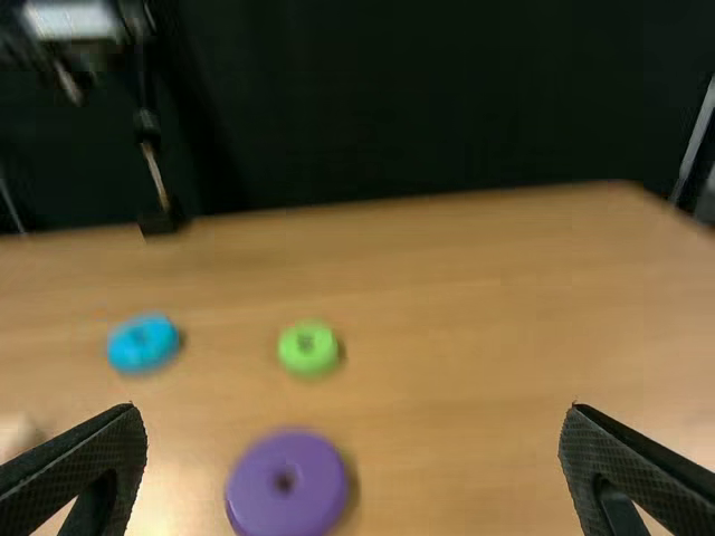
- Estimate the distance from the camera to pixel 536,130. [mm]
- It's about 719 mm away.
- Depth of pixel 540,73 minus depth of pixel 696,283? [mm]
- I'd say 233 mm.
- I want to know how far pixel 540,73 is from pixel 390,82. [mm]
- It comes to 235 mm.
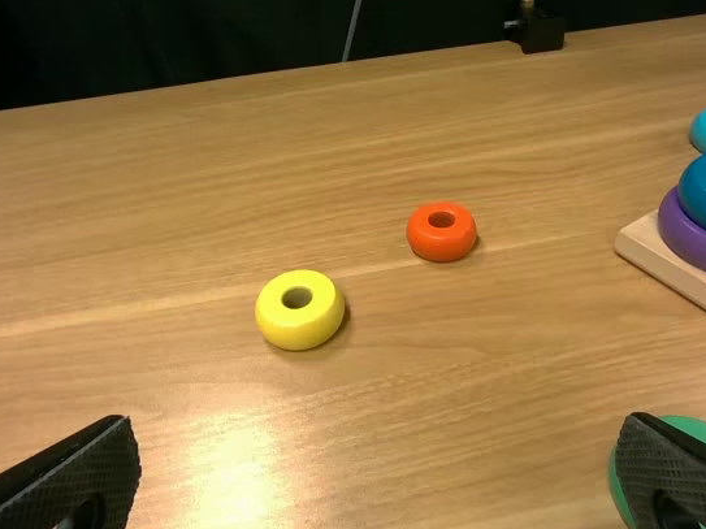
- Estimate the distance from the camera to pixel 254,332. [mm]
- It's about 288 mm away.
- I want to know how far pixel 161,148 is from pixel 606,303. [mm]
- It comes to 386 mm.
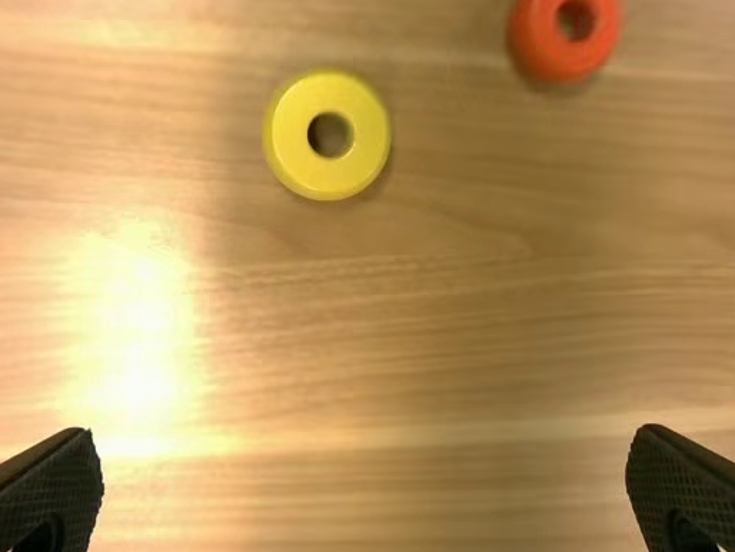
- Estimate the distance from the camera to pixel 258,140. [mm]
- It's about 217 mm away.
- I want to know how far pixel 594,492 is from pixel 438,255. [mm]
- It comes to 148 mm.
